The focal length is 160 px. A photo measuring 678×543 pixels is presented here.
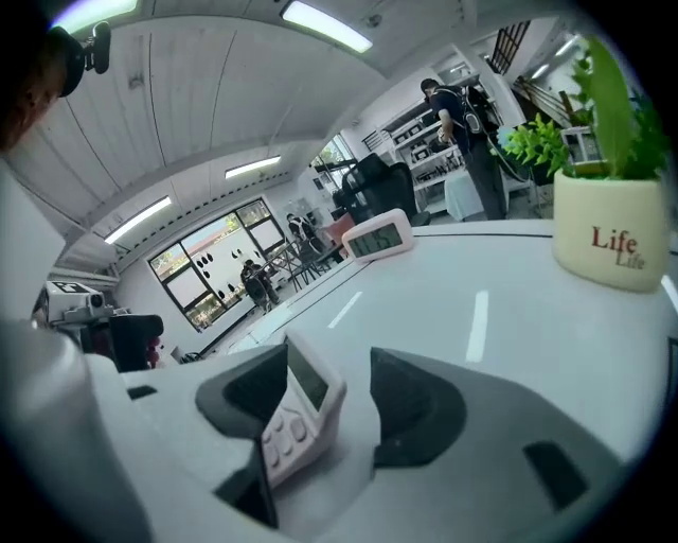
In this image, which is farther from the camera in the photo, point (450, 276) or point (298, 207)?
point (298, 207)

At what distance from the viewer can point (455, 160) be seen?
8.390ft

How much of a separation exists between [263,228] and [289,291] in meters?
2.00

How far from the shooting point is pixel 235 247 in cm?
384.5

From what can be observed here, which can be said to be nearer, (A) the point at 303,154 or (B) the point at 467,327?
(B) the point at 467,327

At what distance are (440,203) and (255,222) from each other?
445.4 centimetres

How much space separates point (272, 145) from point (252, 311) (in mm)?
3782

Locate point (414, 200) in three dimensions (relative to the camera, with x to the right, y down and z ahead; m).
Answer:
(0.479, -0.406, 0.822)

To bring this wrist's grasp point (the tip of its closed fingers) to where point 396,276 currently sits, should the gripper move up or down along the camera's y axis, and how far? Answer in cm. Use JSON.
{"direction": "up", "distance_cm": 4.6}

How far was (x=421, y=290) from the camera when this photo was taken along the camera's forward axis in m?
0.17

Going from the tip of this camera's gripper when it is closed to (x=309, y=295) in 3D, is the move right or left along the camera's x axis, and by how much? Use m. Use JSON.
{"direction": "left", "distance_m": 0.043}

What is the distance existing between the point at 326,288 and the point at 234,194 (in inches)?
178.23

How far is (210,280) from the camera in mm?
3424

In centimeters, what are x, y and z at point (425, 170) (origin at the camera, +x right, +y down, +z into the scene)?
(180.9, -195.4, 253.8)

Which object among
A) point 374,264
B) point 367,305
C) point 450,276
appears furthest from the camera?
point 374,264

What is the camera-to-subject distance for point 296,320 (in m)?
0.28

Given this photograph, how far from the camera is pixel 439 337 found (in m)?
0.11

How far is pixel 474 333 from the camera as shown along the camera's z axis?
9.3 cm

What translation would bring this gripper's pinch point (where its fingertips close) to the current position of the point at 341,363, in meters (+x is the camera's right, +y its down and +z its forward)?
(0.017, 0.039, 0.041)

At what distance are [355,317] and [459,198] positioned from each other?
6.823 feet

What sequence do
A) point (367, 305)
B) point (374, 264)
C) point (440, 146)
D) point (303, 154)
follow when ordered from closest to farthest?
point (367, 305) → point (374, 264) → point (440, 146) → point (303, 154)

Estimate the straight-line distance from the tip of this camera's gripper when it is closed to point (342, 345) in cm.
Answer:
7.3

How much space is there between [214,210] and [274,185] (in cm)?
183.8

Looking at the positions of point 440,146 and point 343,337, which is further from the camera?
point 440,146

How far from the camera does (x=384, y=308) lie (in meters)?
0.19

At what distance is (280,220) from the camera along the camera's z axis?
4.33 meters

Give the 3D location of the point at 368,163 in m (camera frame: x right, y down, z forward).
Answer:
(0.218, -0.644, 0.843)
